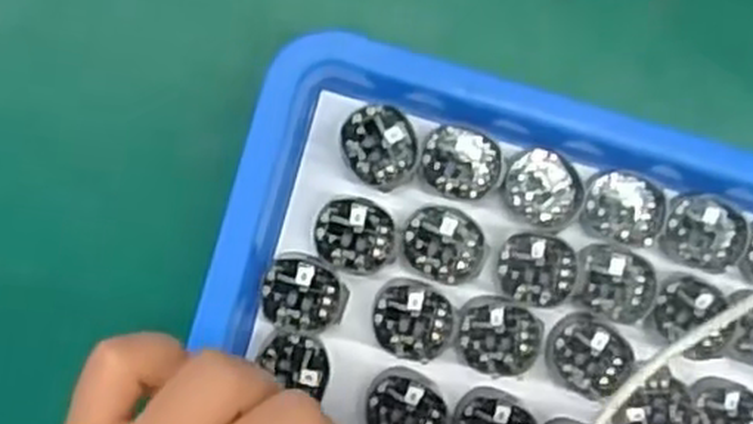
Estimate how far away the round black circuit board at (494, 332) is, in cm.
30.6
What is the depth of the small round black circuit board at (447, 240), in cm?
30.8
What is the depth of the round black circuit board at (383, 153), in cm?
30.3
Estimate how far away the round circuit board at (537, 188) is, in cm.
31.1
